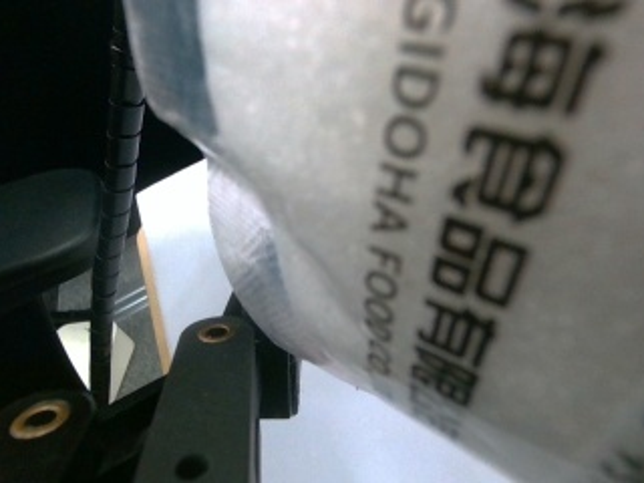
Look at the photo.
Q: Of pixel (327, 459) and pixel (172, 234), which is a longer way from the camera?
A: Pixel (172, 234)
Q: Of pixel (323, 449) and pixel (204, 256), which is a longer way from the camera?
A: Pixel (204, 256)
Q: Of pixel (176, 224) and pixel (9, 377), which is a longer way from the camera?
A: Pixel (176, 224)
Q: what depth is pixel (5, 232) at
Give it in centimeters.
A: Approximately 21.9 cm
